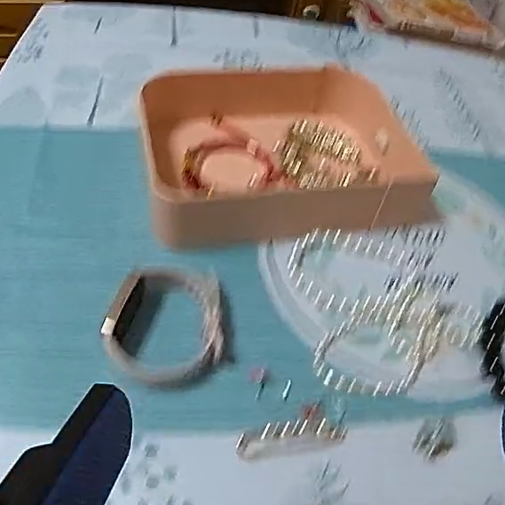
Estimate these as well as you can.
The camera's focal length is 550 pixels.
Is the peach tray's width bigger than 4 in? Yep
Range to the peach tray? Tell me briefly. The camera sees the peach tray at a depth of 15.0 in.
